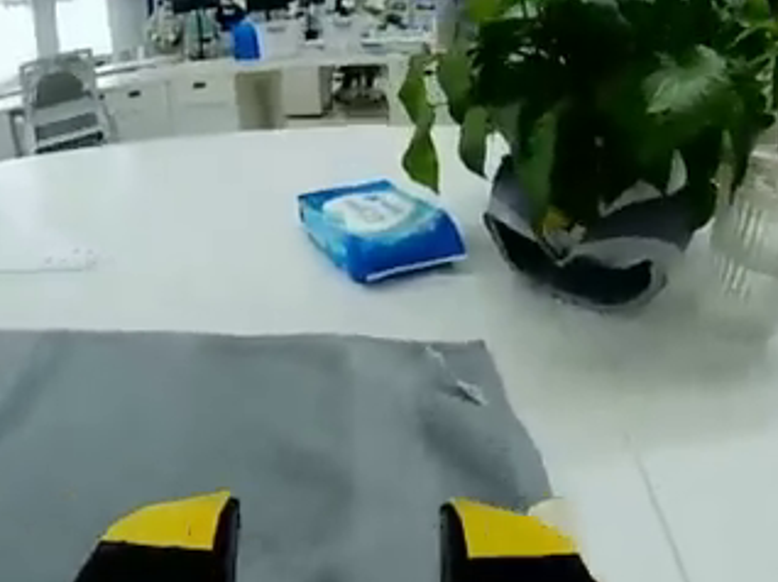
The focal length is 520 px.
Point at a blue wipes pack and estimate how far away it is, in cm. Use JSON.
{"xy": [377, 226], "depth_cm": 44.9}
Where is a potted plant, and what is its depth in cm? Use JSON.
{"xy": [603, 77], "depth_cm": 27.8}
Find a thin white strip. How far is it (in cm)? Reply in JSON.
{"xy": [15, 262], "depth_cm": 52.8}
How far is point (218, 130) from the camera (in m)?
2.58
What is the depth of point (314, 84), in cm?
415.4
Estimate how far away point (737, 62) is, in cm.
22.8
